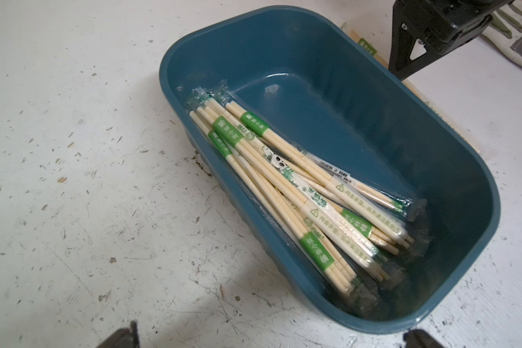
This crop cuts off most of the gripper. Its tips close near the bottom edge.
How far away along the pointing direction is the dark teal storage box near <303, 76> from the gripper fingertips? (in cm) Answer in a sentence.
The forward distance from the fingertips along the approach axis to the dark teal storage box near <303, 76> is 26.7 centimetres.
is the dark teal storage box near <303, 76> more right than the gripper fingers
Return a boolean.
true
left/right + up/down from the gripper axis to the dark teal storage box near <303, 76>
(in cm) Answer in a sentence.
The sideways and vertical offset from the gripper's axis to the dark teal storage box near <303, 76> is 3.6 centimetres right and 5.1 centimetres up.
